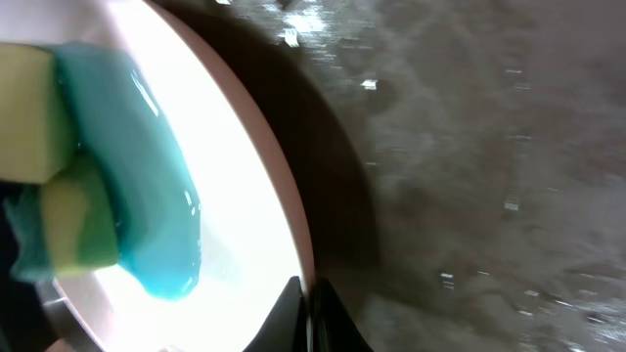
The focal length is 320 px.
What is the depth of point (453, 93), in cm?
6.9
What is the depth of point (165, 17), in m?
0.096
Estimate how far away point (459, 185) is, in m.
0.074
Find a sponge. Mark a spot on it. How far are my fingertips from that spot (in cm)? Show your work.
Where the fingertips would meet: pixel (309, 291), depth ≈ 9.5 cm
Sponge: pixel (60, 216), depth ≈ 13.7 cm
Forward = object depth - fingertip depth = 13.7 - 9.5 = 4.2 cm
Right of the fingertips ≈ -10.9 cm
Down from the fingertips ≈ -1.7 cm
Straight-line distance = sqrt(forward^2 + right^2 + down^2) = sqrt(4.2^2 + (-10.9)^2 + (-1.7)^2) = 11.8 cm
